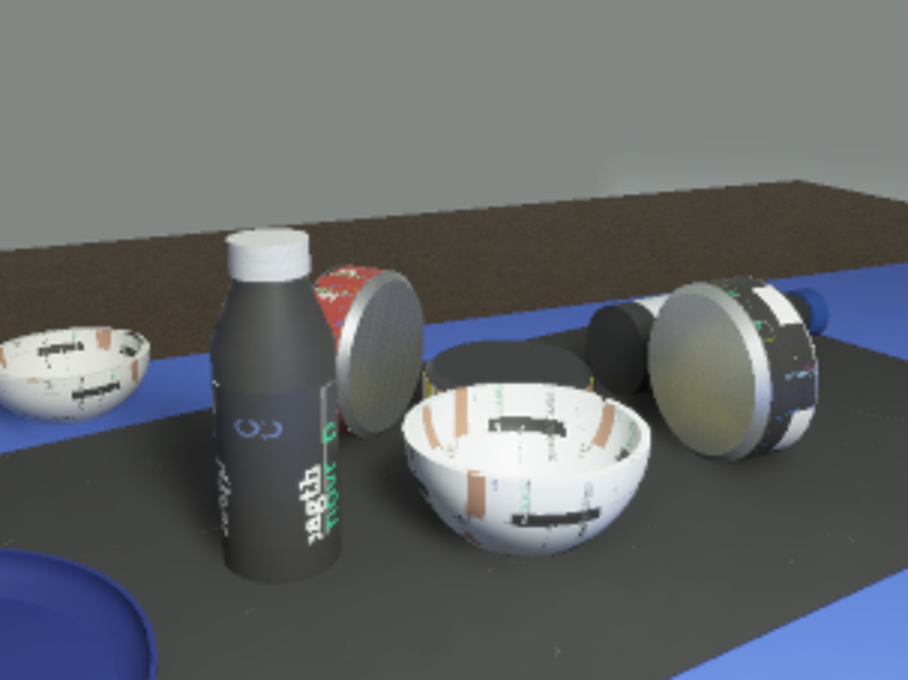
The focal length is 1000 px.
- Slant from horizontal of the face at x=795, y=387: 83°
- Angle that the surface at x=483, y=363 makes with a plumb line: 90°
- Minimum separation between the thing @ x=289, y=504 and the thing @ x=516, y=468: 2.8 centimetres
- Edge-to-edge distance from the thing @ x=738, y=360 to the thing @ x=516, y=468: 5.5 centimetres
